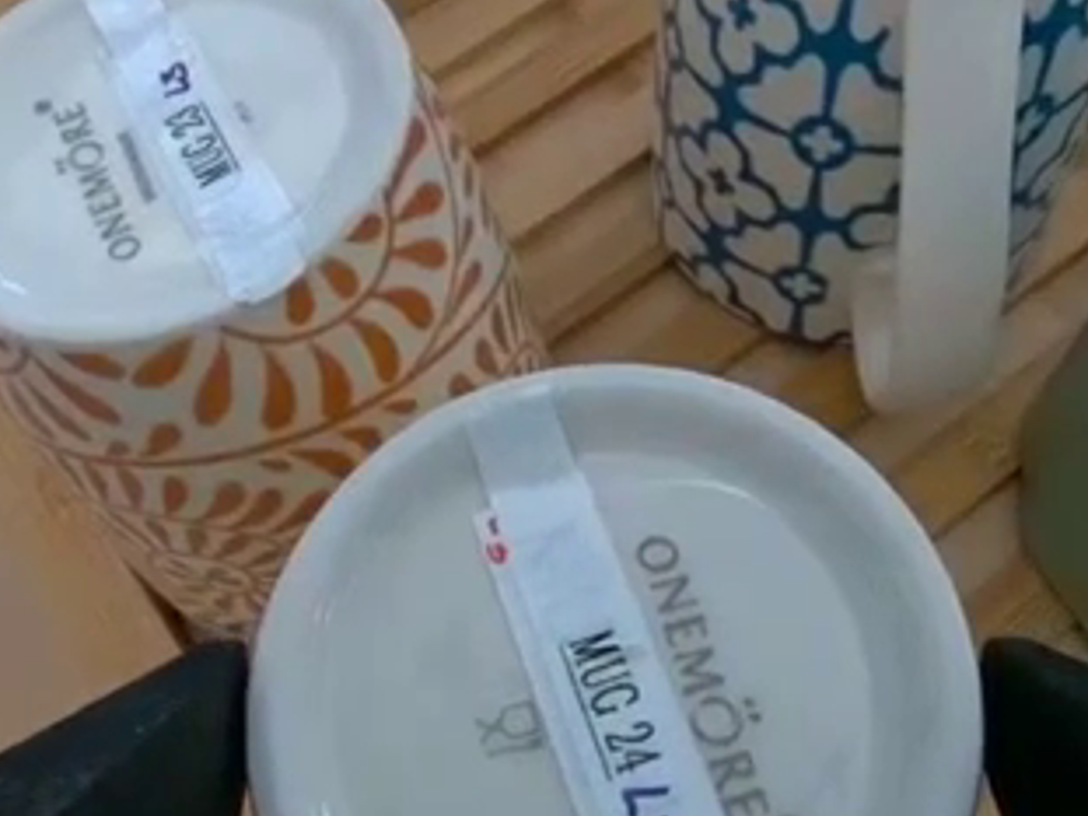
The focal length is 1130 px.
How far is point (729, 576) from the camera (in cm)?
10.5
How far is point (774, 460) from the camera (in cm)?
10.7
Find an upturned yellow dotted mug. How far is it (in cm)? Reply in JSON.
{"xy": [613, 709], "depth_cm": 10.0}
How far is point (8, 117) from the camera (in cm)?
14.0
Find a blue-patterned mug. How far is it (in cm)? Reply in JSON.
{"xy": [897, 26], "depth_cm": 16.5}
